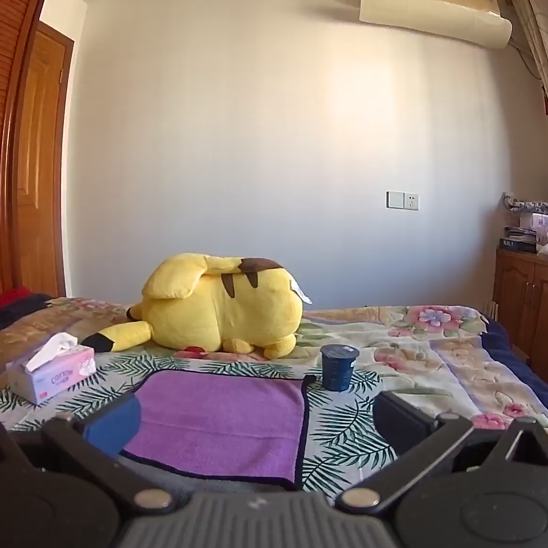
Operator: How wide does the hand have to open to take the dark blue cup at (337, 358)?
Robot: I'd say 52 millimeters.
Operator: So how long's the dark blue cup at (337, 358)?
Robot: 81 millimeters end to end.
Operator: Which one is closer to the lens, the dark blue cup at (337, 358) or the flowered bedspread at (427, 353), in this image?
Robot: The dark blue cup is closest.
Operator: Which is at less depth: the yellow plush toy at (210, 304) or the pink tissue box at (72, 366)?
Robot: Closer: the pink tissue box
